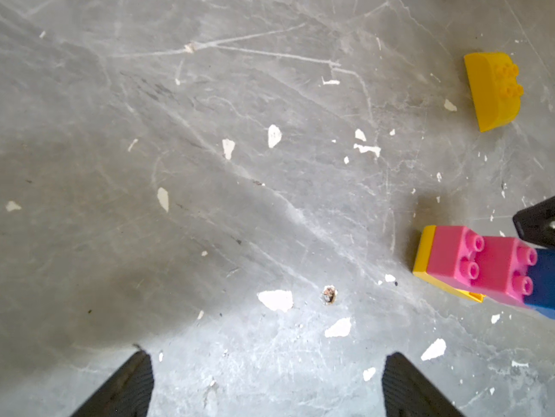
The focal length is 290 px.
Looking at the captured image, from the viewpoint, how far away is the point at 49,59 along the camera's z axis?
0.400ft

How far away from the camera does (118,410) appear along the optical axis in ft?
0.242

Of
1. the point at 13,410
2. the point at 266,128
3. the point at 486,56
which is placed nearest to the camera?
the point at 13,410

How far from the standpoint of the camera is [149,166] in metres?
0.138

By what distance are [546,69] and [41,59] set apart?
442 millimetres

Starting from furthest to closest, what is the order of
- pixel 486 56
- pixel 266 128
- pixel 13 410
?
pixel 486 56 > pixel 266 128 > pixel 13 410

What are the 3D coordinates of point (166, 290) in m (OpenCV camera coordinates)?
(-0.055, 0.038, 0.139)

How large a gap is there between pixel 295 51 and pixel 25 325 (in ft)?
0.626

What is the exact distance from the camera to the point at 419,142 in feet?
0.735

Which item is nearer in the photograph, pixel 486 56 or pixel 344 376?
pixel 344 376

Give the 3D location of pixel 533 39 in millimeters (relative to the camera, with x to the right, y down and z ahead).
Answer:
(265, -164, 311)

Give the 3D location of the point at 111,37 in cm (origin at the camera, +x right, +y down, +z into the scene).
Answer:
(-8.0, -7.7, 13.4)

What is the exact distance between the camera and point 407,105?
221 millimetres

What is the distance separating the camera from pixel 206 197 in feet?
0.492

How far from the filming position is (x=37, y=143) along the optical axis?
0.119m

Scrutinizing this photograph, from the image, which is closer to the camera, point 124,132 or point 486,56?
point 124,132

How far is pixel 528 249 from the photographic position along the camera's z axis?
0.558ft

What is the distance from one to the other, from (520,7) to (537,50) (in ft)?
0.149

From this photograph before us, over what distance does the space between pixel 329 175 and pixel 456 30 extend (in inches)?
7.29

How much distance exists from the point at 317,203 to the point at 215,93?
0.279 feet

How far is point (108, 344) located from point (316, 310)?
0.366ft

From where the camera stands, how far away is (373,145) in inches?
8.02

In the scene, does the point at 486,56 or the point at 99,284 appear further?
the point at 486,56
